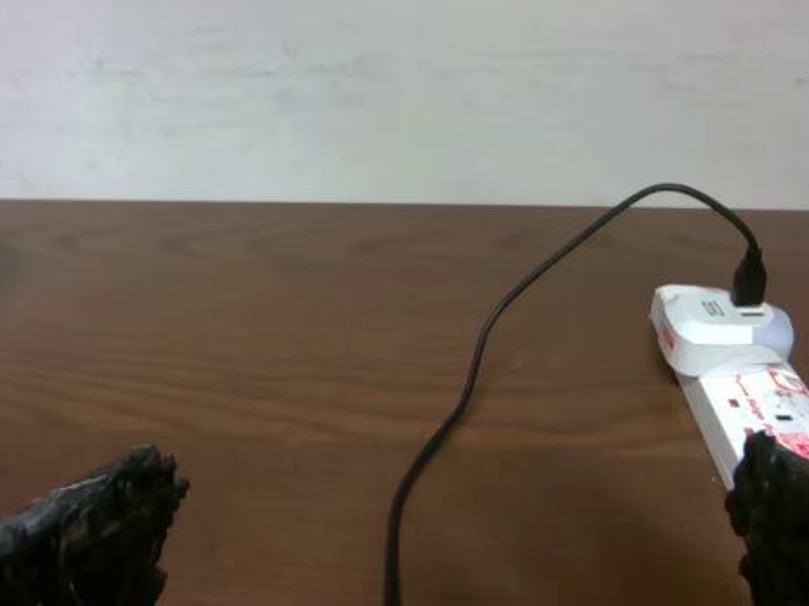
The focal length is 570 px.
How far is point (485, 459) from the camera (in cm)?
31.1
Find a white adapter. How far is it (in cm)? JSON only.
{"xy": [726, 344], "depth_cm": 31.9}
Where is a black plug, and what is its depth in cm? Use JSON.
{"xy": [749, 283], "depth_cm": 32.6}
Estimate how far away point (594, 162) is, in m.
0.589
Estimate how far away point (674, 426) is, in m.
0.326
